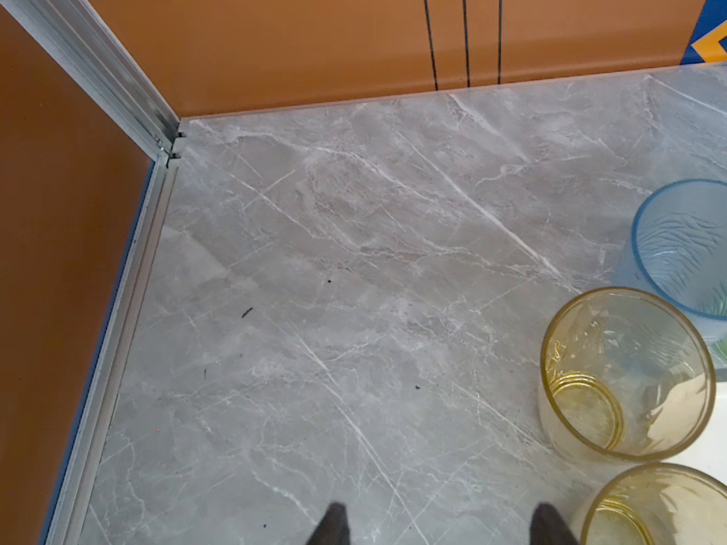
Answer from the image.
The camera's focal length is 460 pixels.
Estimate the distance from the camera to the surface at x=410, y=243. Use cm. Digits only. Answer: 43.4
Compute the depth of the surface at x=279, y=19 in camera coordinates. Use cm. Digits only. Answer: 48.2
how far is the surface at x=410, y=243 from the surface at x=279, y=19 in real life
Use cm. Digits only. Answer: 25.2
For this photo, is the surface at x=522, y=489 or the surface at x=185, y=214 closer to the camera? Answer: surface at x=522, y=489
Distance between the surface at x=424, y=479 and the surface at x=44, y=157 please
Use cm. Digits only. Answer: 43.9
